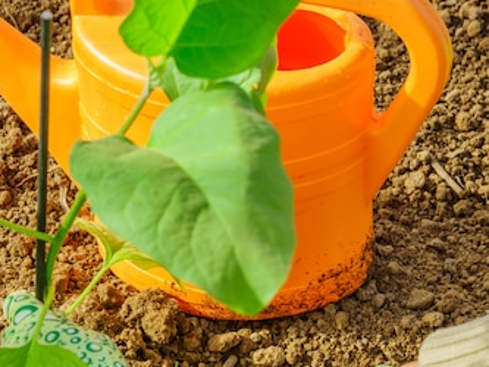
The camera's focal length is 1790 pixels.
The green leaf above watering can near (200, 194) is approximately 4.3 inches in width.
